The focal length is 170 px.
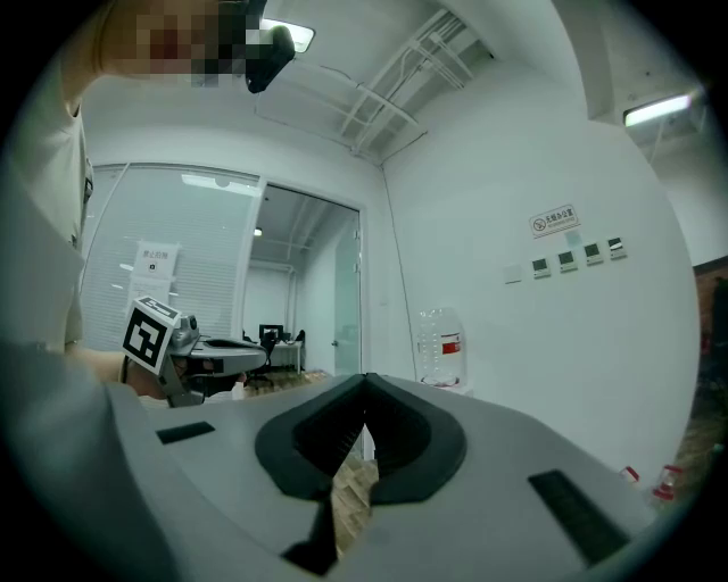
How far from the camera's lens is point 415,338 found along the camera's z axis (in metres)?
1.275

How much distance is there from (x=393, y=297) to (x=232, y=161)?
185.8 cm

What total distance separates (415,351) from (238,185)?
6.215 ft

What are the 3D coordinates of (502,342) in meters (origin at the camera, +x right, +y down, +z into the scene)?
(0.745, 0.278, 0.762)

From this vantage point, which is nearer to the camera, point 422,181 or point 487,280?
point 487,280

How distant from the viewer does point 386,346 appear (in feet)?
4.850

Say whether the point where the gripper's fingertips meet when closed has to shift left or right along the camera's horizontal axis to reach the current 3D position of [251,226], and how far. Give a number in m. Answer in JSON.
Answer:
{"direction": "left", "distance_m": 0.793}

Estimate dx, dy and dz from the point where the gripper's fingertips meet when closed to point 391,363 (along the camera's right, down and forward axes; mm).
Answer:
(255, 585, 1344)

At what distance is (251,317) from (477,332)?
4905 millimetres

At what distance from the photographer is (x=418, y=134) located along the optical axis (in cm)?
137.1

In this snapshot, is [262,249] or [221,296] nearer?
[221,296]

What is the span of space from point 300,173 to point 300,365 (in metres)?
4.128

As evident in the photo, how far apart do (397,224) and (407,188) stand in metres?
0.376

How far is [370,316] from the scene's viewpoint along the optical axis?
4.760 feet

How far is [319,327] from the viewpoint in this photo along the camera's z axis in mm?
3318

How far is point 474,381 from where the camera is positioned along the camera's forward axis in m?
0.852

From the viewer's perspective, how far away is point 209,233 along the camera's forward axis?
2.977 ft

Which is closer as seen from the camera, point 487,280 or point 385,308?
point 487,280

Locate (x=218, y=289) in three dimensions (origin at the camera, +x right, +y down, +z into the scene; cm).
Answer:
(-91.8, -1.3, 90.3)

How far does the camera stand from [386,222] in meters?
1.721

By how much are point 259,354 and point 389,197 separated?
1.909 metres

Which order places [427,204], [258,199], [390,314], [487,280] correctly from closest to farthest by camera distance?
[487,280] < [258,199] < [427,204] < [390,314]

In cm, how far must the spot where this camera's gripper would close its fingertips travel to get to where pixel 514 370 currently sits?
103.8

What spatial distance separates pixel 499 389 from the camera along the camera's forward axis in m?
0.720

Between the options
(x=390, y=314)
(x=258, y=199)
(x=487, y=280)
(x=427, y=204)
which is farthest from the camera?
(x=390, y=314)

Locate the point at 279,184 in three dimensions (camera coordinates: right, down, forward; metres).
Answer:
(-0.710, -0.896, 1.226)

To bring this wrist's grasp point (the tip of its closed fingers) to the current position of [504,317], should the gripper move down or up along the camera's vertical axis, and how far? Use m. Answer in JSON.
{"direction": "down", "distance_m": 0.089}
